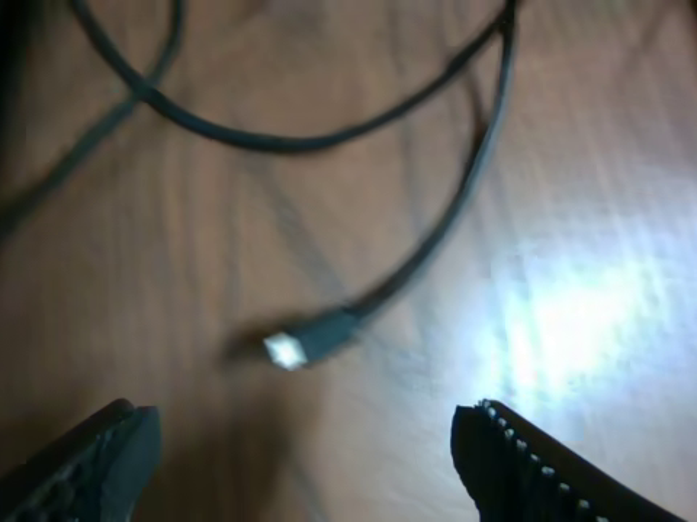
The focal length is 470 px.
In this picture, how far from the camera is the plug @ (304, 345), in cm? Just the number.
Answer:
15.5
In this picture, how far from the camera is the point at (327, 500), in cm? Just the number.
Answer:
14.8
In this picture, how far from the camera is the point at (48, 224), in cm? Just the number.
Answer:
15.0
